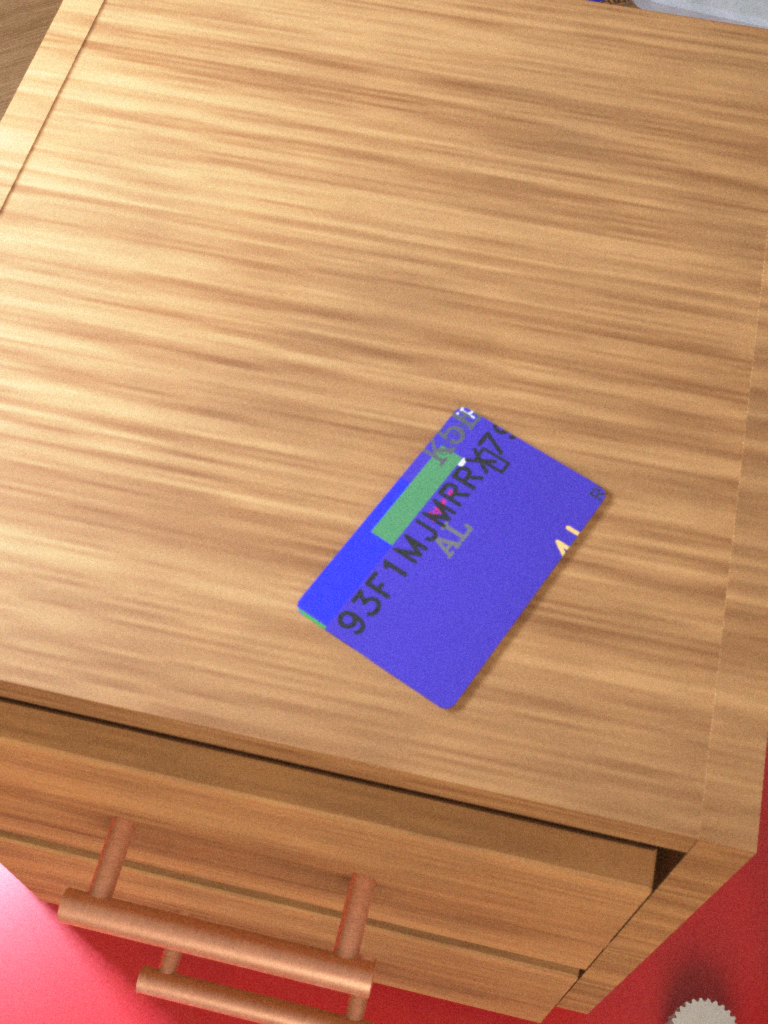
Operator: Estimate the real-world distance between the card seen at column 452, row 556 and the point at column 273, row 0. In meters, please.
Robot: 0.247
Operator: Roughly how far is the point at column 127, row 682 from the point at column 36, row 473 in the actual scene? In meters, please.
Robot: 0.076
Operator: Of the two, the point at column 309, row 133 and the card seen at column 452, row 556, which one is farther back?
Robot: point at column 309, row 133
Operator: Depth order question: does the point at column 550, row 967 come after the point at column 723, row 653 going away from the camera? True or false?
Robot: True.
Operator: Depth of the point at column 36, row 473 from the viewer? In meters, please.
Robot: 0.388
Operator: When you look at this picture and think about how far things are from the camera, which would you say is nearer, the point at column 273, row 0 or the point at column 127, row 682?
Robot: point at column 127, row 682
